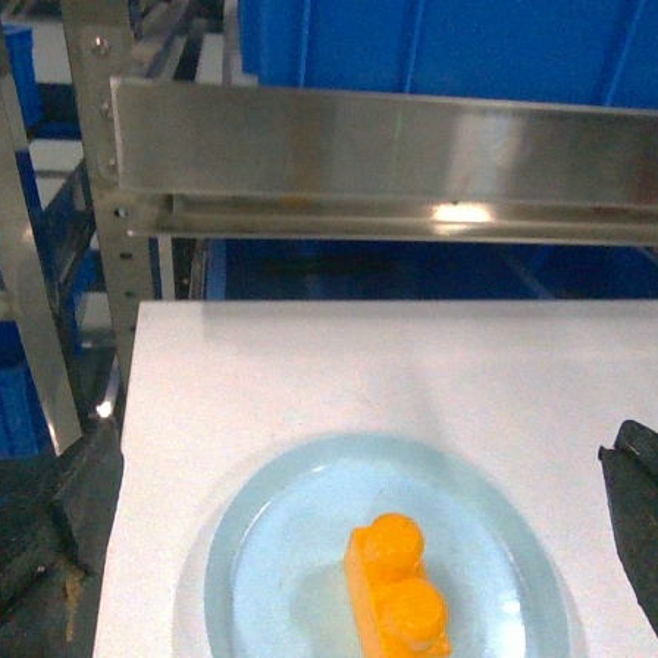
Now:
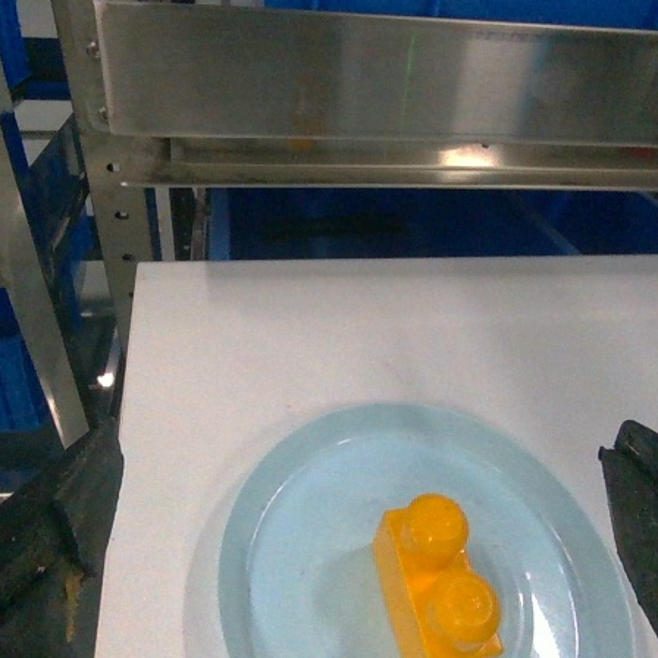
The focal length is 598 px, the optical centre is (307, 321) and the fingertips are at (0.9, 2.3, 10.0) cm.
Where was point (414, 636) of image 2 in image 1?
[374, 639]
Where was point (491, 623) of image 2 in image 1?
[440, 626]
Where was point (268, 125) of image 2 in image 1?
[263, 184]
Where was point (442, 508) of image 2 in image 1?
[401, 525]
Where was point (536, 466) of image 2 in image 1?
[493, 491]
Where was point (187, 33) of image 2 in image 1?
[190, 107]
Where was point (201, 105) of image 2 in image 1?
[202, 166]
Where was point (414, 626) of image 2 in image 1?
[375, 629]
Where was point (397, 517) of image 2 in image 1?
[362, 534]
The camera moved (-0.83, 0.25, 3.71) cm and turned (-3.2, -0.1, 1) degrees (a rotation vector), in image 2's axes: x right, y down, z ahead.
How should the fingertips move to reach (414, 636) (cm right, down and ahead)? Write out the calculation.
Same point in image 1: (374, 639)
Lens distortion: small
With the camera's turn undone = (374, 639) rotated by (3.2, 0.1, -1) degrees = (378, 596)
Disparity in y = 596 - 636 = -40 px
Pixels from centre = 596 - 321 = 275 px
Depth = (focal length * move down - pixels from centre * move ahead) / disparity = (598 * 0.25 - 275 * 3.71) / (-40) = (149.5 - 1020.25) / (-40) = -870.75 / (-40) = 21.8 cm
Right of the camera = (x - centre x) * depth / focal length = (414 - 307) * 21.8 / 598 = 3.9 cm
Down from the camera = (y - centre y) * depth / focal length = (636 - 321) * 21.8 / 598 = 11.5 cm
From the fingertips = (right, down, depth) - fingertips = (3.9, 11.5, 21.8) - (0.9, 2.3, 10.0) = (3.0, 9.2, 11.8) cm
Between the fingers? no
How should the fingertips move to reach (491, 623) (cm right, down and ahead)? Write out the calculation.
Same point in image 1: (440, 626)
Lens distortion: small
With the camera's turn undone = (440, 626) rotated by (3.2, 0.1, -1) degrees = (442, 583)
Disparity in x = 442 - 491 = -49 px
Pixels from centre = 442 - 307 = 135 px
Depth = (focal length * move right - pixels from centre * move ahead) / disparity = (598 * (-0.83) - 135 * 3.71) / (-49) = (-496.34 - 500.85) / (-49) = -997.19 / (-49) = 20.4 cm
Right of the camera ~ 6.3 cm
Down from the camera ~ 10.5 cm
From the fingertips = (right, down, depth) - fingertips = (6.3, 10.5, 20.4) - (0.9, 2.3, 10.0) = (5.4, 8.2, 10.4) cm
Between the fingers? no
